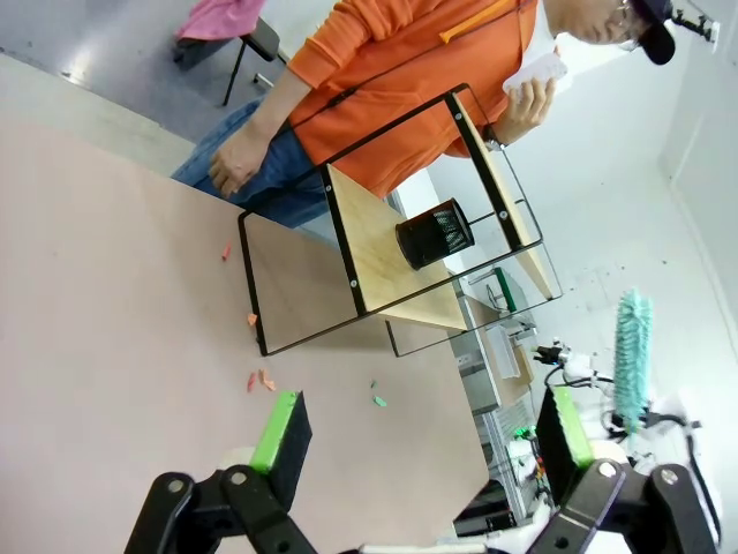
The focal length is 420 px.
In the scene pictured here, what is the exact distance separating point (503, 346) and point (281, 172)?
71.01 inches

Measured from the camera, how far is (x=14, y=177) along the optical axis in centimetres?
28.1

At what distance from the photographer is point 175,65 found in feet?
6.346

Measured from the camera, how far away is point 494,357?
82.75 inches

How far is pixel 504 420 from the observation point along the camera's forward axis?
6.682 feet

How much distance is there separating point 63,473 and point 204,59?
7.681 ft

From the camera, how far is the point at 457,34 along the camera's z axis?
0.576 meters

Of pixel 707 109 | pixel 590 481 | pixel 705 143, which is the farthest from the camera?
pixel 705 143

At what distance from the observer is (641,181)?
3.111 m

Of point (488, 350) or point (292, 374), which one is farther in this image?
point (488, 350)

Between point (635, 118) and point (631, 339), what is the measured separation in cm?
266.9

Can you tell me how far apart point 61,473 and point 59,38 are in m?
1.899

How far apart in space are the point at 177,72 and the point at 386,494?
227.3cm

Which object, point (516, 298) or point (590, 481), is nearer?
point (590, 481)

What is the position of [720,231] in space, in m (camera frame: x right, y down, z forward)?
(2.774, -0.408, 2.444)

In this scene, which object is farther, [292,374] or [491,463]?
[491,463]

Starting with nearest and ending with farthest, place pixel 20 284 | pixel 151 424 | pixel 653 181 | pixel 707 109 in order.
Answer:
pixel 20 284 → pixel 151 424 → pixel 707 109 → pixel 653 181

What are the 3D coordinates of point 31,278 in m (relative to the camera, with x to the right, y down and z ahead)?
(-0.292, -0.004, 0.278)

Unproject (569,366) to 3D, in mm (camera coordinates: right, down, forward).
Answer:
(1054, 438, 2002)

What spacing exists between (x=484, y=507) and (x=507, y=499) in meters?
0.178

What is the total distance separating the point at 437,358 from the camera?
3.505 feet

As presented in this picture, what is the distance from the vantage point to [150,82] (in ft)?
5.632

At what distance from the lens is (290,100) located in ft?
2.030
